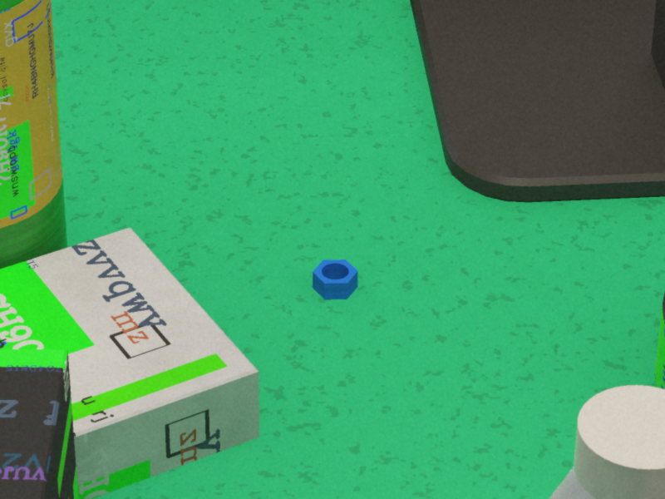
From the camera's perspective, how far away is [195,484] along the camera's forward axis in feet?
2.360

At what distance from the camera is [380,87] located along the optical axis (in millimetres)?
897

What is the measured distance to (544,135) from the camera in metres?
0.854

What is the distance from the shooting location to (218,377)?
71.7 cm

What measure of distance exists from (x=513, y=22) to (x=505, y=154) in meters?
0.089

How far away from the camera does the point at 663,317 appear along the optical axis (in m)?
0.736

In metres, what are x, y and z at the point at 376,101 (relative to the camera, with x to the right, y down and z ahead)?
(0.016, -0.054, 0.889)

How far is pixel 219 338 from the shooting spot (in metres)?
0.732

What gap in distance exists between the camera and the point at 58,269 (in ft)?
2.492

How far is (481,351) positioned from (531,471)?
0.059 meters

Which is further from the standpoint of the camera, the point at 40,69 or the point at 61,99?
the point at 61,99

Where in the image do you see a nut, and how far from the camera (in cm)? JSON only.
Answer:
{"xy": [335, 279], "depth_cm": 79.0}

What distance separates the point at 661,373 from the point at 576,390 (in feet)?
0.094

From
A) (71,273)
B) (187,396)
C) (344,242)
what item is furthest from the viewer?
(344,242)

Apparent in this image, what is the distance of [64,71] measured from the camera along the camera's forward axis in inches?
35.60

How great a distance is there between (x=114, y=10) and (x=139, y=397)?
269 mm

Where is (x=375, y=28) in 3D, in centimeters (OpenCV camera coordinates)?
(1.6, -8.4, 93.1)

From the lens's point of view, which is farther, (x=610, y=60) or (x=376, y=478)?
(x=610, y=60)
